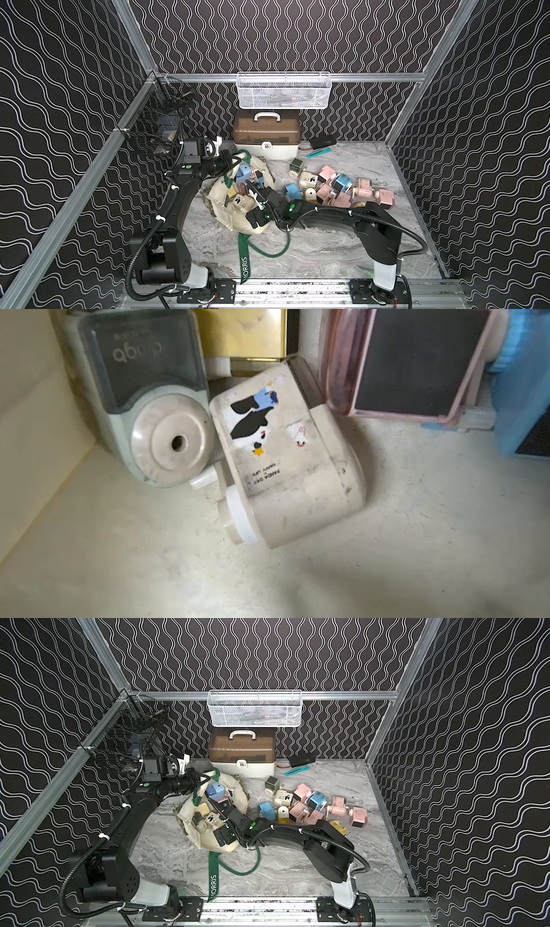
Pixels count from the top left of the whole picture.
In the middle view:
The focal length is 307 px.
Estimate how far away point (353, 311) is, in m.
0.130
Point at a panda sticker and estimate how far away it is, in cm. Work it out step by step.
Location: (250, 423)
Opposite edges: (242, 447), (258, 391)
Apparent size = √((258 − 242)² + (447 − 391)²) = 58 px
Physical size ≈ 2.8 cm
Distance from the camera = focal length × physical size ÷ apparent size = 307 × 2.8 ÷ 58 = 14.8 cm
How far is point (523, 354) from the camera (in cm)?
13.5
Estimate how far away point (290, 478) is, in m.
0.146
